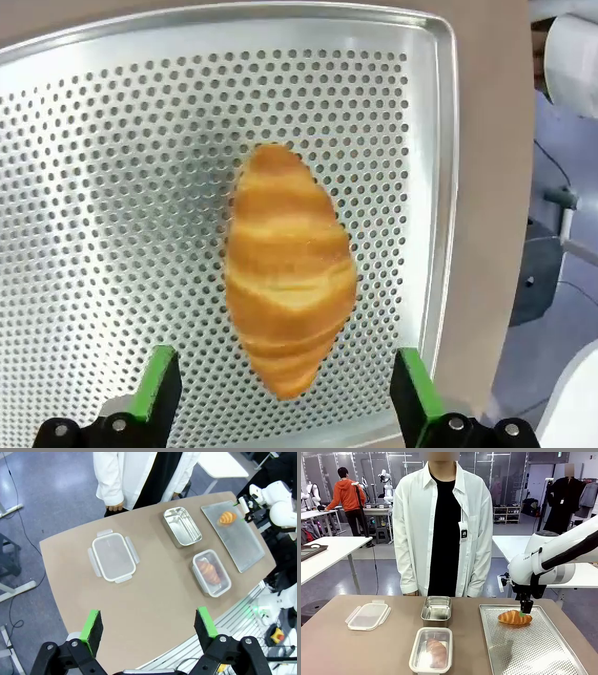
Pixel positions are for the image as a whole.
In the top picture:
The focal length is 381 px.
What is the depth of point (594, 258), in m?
1.191
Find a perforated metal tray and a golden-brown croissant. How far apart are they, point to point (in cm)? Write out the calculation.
Perforated metal tray: pixel (73, 198), depth ~ 18.2 cm
Golden-brown croissant: pixel (288, 268), depth ~ 16.9 cm
Difference across the image ~ 12.0 cm
Depth difference = 18.2 - 16.9 = 1.3 cm
Total distance = sqrt(difference across the image**2 + depth difference**2) = sqrt(12.0**2 + 1.3**2) = 12.1 cm
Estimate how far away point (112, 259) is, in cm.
19.7
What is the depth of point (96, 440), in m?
0.082
